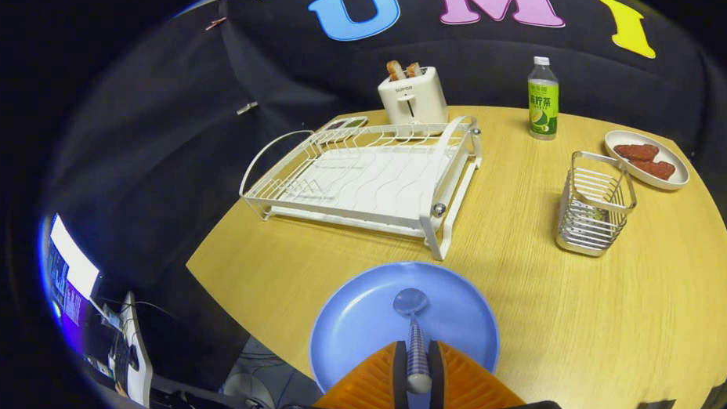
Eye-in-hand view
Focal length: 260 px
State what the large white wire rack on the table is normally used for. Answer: Holding and drying dishes
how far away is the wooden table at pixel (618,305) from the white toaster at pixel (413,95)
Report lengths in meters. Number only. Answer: 0.509
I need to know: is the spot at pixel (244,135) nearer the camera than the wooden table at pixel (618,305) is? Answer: No
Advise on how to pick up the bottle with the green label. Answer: Grip it around the middle of its body and keep it upright as you lift.
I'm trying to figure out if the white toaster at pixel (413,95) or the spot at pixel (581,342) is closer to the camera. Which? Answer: spot at pixel (581,342)
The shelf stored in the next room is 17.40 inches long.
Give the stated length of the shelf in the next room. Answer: 17.40 inches
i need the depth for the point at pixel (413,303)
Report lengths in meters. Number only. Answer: 0.234
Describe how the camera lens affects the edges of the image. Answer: The wide-angle lens bends the scene and leaves the edges dark and curved.
